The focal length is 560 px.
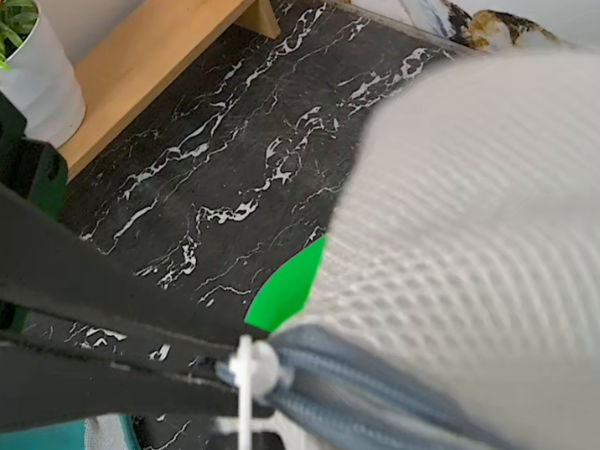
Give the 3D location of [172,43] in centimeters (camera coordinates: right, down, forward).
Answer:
(-15.0, -19.7, 62.1)

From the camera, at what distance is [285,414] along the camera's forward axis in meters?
0.099

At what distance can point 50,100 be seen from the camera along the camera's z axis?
1.757ft

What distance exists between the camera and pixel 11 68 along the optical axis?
48.4 centimetres

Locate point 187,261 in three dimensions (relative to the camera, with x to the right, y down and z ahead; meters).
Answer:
(-0.112, 0.031, 0.550)

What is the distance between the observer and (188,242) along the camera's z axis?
0.562m

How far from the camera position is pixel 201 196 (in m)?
0.589

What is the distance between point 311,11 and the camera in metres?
0.695

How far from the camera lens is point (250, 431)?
10.1 cm

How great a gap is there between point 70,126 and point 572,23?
19.56 inches

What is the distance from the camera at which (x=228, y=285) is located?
0.523 m

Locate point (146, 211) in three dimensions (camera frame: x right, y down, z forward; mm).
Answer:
(-169, -15, 600)

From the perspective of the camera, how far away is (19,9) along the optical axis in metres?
0.500
